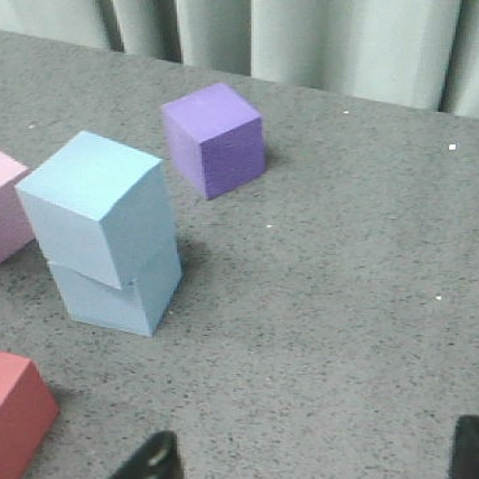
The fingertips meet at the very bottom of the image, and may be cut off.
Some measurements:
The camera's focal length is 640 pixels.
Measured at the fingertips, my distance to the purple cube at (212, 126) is 43 cm.
